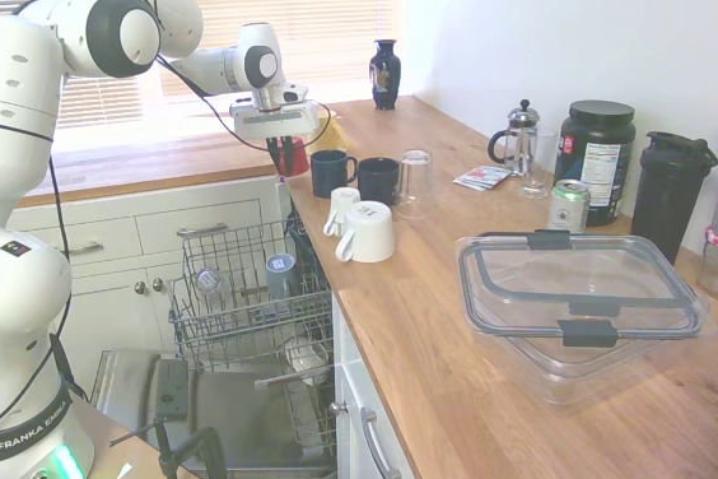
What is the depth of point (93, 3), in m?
0.61
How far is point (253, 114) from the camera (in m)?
1.14
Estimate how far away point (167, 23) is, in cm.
74.9
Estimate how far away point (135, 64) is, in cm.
63.5
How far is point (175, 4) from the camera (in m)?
0.75
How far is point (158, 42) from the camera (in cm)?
66.5
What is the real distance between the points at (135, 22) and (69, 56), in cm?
9.8
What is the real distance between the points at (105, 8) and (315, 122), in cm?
58.2
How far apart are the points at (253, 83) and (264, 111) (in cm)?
13.0
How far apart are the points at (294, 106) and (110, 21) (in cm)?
54.5
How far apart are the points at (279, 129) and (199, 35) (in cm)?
36.6
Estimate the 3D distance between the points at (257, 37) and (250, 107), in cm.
17.2
